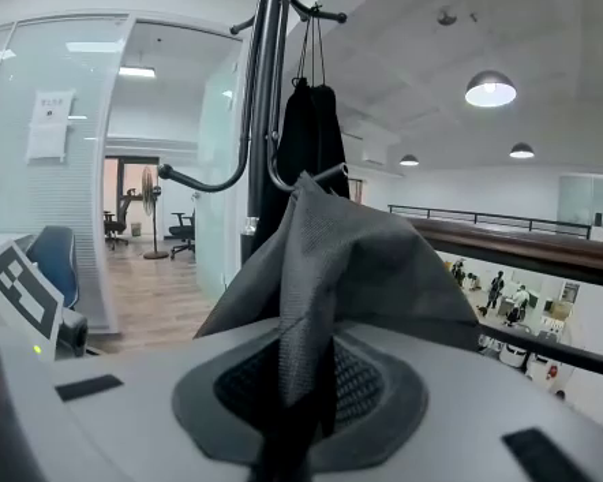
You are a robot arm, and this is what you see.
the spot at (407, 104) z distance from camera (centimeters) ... 320.8
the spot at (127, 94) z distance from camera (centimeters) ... 240.8
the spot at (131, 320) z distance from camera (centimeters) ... 143.1
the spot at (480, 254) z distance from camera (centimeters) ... 38.1
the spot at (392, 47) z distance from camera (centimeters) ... 193.4
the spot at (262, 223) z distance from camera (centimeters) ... 25.4
